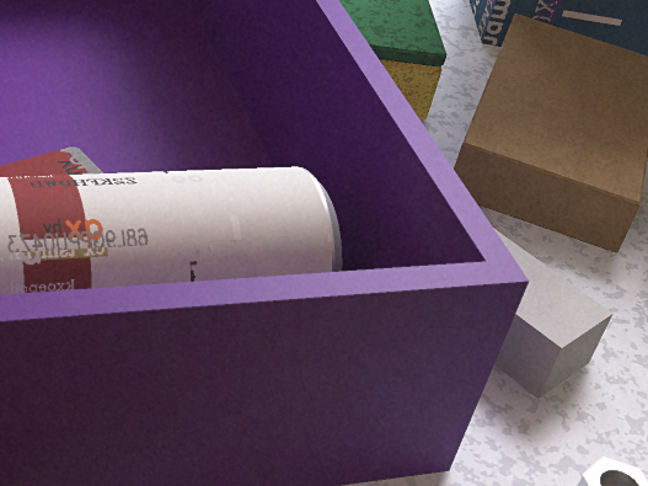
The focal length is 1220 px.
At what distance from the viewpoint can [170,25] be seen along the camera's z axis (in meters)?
0.523

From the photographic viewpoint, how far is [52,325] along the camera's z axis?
269 mm

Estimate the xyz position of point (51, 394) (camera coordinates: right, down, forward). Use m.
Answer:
(-0.064, 0.036, 0.283)

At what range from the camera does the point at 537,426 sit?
1.258ft

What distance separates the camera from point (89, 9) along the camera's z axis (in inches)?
20.46

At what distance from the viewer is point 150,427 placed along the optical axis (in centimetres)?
30.3

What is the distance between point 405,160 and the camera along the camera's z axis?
1.172ft

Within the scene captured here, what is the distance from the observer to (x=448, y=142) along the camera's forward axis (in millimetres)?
503

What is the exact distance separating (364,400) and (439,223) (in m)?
0.054

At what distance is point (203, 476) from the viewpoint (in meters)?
0.323

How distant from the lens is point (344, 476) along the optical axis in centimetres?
34.5

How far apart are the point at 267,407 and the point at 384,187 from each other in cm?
8.9

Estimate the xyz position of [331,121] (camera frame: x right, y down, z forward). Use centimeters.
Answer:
(0.2, -4.1, 40.5)

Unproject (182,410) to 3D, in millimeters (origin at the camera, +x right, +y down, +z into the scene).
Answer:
(-35, 42, 302)

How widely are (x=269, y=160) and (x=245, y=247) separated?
12.3cm
